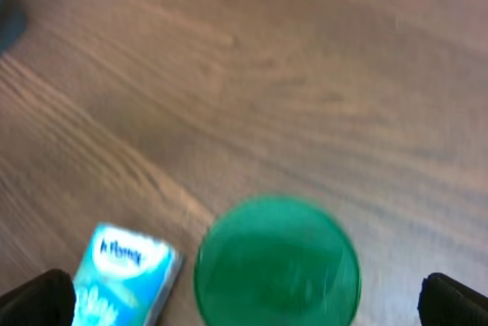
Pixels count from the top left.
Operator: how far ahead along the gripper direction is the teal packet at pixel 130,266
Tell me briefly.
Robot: 8.5 cm from the fingertips.
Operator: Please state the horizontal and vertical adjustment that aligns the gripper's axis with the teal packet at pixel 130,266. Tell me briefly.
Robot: You'd move 6.6 cm to the left and 6.7 cm down.
